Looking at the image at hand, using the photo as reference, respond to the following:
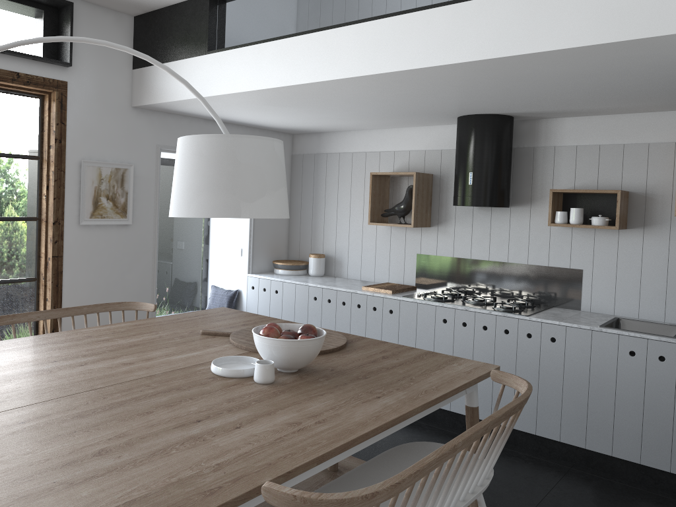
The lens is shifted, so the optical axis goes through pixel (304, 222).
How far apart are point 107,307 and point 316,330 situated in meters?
1.58

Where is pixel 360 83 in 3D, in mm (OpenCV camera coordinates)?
(321, -795, 3341)

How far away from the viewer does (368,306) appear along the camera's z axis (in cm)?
471

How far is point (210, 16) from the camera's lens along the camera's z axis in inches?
156

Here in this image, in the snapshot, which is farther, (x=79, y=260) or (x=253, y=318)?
(x=79, y=260)

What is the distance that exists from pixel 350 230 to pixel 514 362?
2.06 metres

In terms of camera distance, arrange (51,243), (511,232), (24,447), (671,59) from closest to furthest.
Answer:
1. (24,447)
2. (671,59)
3. (51,243)
4. (511,232)

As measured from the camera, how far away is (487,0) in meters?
2.69

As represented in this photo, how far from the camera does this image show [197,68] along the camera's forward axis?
4.02m

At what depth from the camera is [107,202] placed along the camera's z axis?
439 cm

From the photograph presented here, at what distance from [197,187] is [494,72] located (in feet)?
5.73

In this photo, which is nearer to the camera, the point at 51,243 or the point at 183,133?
the point at 51,243

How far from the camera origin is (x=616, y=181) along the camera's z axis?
406cm

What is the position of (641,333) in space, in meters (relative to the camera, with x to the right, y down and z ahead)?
(2.01, 0.66, 3.48)

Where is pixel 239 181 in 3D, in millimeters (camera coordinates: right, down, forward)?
(-223, -138, 1995)

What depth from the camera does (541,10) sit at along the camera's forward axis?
8.31 ft

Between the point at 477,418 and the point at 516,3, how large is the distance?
187 centimetres

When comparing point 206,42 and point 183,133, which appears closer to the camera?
point 206,42

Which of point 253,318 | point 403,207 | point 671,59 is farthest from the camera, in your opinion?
point 403,207

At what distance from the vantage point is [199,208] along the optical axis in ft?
6.54

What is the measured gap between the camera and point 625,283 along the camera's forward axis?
4023 mm

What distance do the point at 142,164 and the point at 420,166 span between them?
233 centimetres

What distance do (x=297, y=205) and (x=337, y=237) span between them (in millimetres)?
604
